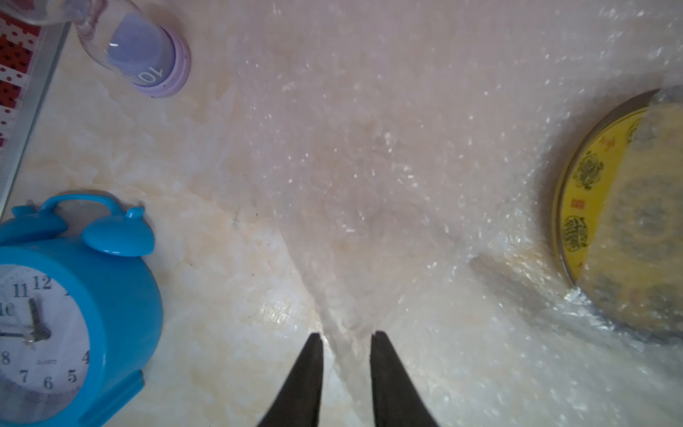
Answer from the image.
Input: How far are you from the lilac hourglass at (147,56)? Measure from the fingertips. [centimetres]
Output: about 19.1 centimetres
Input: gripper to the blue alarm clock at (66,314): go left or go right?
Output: left
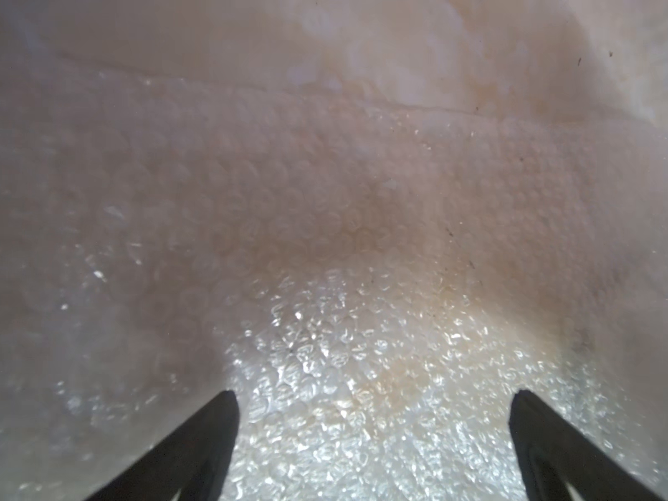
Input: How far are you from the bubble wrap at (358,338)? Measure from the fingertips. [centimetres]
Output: about 3.9 centimetres
